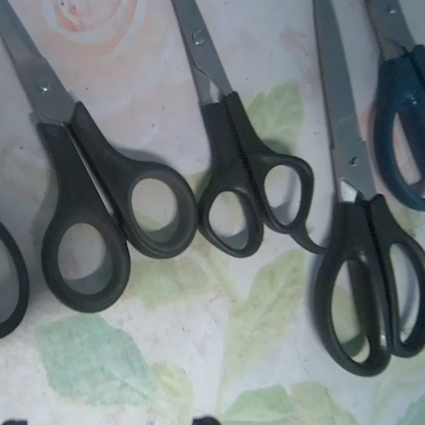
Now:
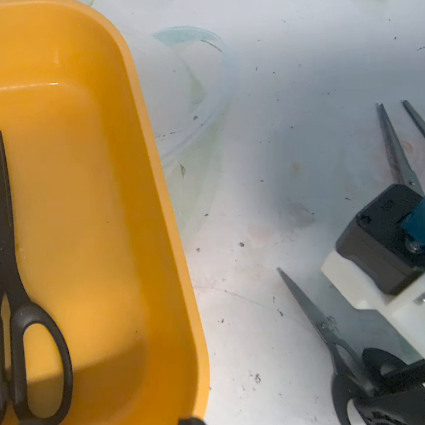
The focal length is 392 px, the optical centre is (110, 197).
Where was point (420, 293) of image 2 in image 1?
moved
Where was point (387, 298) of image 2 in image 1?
moved
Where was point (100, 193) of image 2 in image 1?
out of view
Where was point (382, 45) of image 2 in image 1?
out of view
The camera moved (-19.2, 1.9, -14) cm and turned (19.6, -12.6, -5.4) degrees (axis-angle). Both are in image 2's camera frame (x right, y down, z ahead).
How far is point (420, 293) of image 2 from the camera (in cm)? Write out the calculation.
Match in image 1: it moved, so can't triangulate
Estimated depth ~ 15.8 cm
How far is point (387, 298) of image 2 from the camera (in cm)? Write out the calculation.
Match in image 1: it moved, so can't triangulate
Estimated depth ~ 16.7 cm
